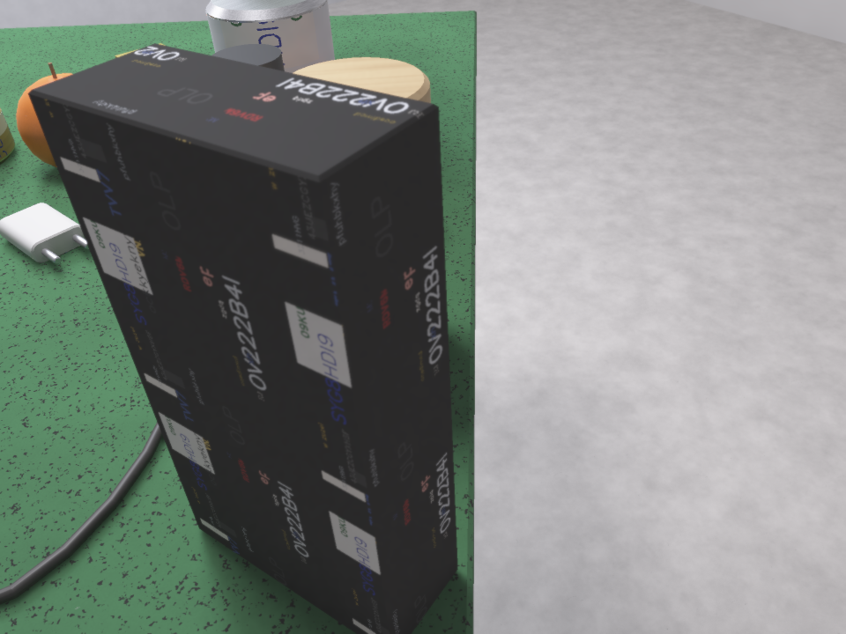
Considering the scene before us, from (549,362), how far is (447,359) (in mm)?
1237

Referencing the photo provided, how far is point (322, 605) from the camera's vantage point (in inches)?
9.55

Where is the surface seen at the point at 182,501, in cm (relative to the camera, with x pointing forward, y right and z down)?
(28.6, -9.3, 7.1)

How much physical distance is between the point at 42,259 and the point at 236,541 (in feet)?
0.830

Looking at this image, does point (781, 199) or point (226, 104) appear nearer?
point (226, 104)

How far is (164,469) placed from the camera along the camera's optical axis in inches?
11.78

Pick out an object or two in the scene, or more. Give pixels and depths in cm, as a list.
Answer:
- plug [42,232]: 42.7 cm

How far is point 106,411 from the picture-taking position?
12.90 inches

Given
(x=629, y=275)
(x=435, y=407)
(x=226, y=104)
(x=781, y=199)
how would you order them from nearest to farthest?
(x=226, y=104) → (x=435, y=407) → (x=629, y=275) → (x=781, y=199)

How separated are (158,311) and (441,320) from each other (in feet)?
0.246

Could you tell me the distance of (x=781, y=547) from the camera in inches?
42.05

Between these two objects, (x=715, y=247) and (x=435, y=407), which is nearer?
(x=435, y=407)

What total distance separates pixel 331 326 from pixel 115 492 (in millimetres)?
179

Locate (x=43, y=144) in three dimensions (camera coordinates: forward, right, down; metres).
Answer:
(0.488, -0.250, -0.114)

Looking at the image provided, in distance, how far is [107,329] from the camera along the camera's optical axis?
1.229 ft

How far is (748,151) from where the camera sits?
2047 mm

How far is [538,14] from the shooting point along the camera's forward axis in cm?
313.1

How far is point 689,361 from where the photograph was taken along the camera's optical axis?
138.8 cm
